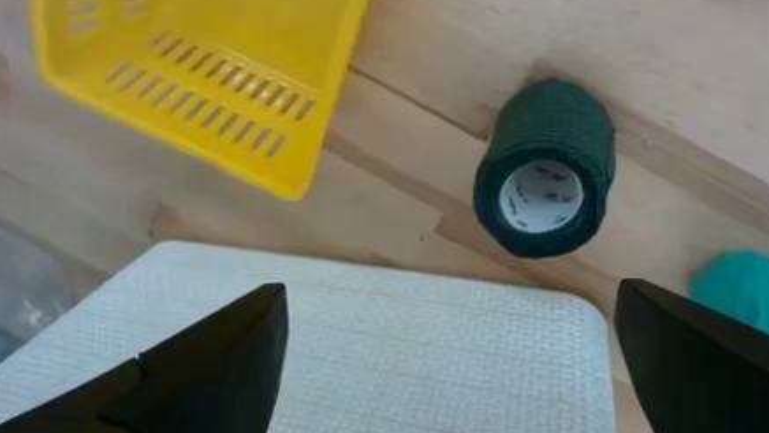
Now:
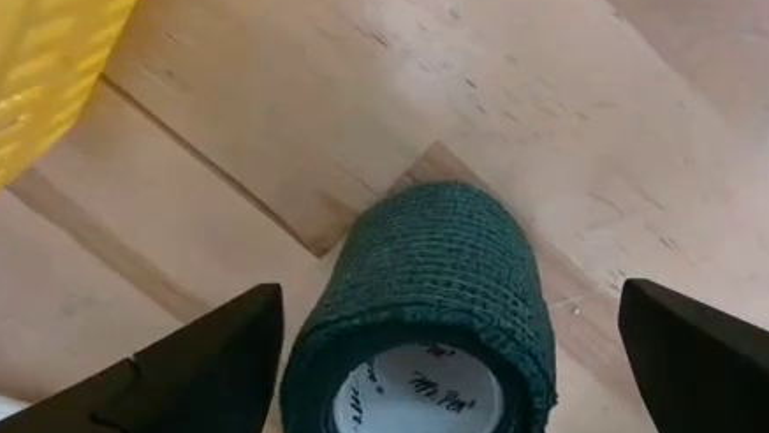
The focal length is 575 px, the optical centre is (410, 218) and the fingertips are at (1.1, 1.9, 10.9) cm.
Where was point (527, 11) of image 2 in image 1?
out of view
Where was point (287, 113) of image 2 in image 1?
[449, 62]
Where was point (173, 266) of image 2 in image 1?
[405, 166]
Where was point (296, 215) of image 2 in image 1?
[466, 120]
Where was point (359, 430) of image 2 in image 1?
[515, 217]
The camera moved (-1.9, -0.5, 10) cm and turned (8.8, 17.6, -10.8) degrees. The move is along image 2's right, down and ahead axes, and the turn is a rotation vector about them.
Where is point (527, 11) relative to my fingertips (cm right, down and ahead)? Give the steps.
Same point in image 1: out of view, so can't triangulate
Estimated depth ≈ 11.6 cm
Right of the camera = (x - centre x) × depth / focal length = (527 - 410) × 11.6 / 575 = 2.4 cm
Down from the camera = (y - centre y) × depth / focal length = (11 - 218) × 11.6 / 575 = -4.2 cm
Offset = (right, down, depth) - fingertips = (2.4, -4.2, 11.6) - (1.1, 1.9, 10.9) = (1.3, -6.1, 0.7) cm
If I closed now, would that point be between the fingertips? no
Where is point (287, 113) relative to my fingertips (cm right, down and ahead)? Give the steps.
Same point in image 1: (449, 62)
Lens distortion: small
With the camera's turn undone = (449, 62) rotated by (-8.8, -17.6, 10.8) degrees = (292, 145)
Shift in y = 145 - 113 = 32 px
Pixels from centre = 145 - 218 = -73 px
Depth = (focal length × move down - pixels from centre × move ahead) / shift = (575 × (-0.5) - (-73) × 10) / 32 = (-287.5 - (-730)) / 32 = 442.5 / 32 = 13.8 cm
Right of the camera = (x - centre x) × depth / focal length = (287 - 410) × 13.8 / 575 = -3.0 cm
Down from the camera = (y - centre y) × depth / focal length = (113 - 218) × 13.8 / 575 = -2.5 cm
Offset = (right, down, depth) - fingertips = (-3.0, -2.5, 13.8) - (1.1, 1.9, 10.9) = (-4.1, -4.4, 2.9) cm
If I closed now, would that point be between the fingertips? no
